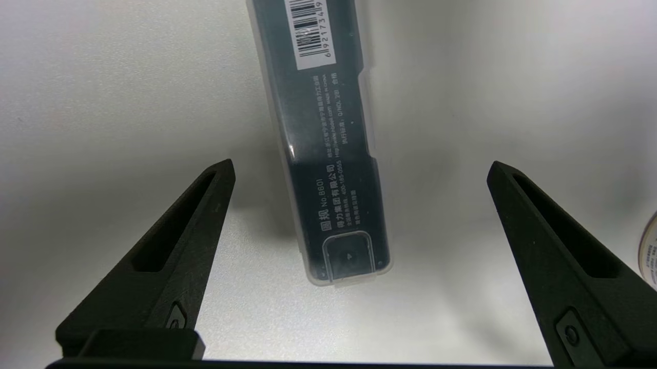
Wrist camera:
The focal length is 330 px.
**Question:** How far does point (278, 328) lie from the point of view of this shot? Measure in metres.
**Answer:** 0.156

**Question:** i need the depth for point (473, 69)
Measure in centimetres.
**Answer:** 13.5

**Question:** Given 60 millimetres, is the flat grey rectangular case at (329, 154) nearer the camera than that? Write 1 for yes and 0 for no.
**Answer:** 0

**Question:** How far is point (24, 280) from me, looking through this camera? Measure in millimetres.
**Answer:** 138

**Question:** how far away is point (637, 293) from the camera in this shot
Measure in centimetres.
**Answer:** 6.8

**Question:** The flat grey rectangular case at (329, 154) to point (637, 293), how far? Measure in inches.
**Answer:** 3.5

